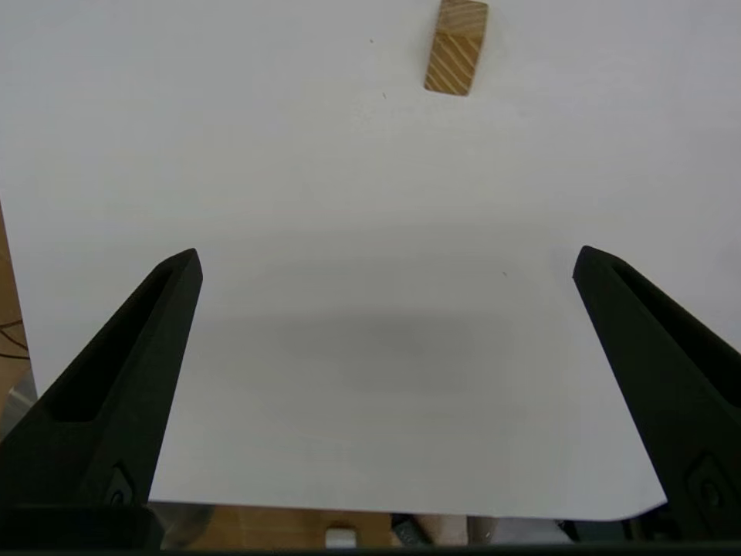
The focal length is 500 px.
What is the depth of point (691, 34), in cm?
25.4
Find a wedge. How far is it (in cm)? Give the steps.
Pixel: (457, 48)
Endpoints: (432, 41), (480, 51)
Size in the image = √((480 − 432)² + (51 − 41)²) = 49 px
Physical size ≈ 2.5 cm
Depth = focal length × physical size / size in the image = 500 × 2.5 / 49 = 25.5 cm
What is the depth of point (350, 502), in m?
0.340
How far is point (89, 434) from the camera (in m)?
0.071
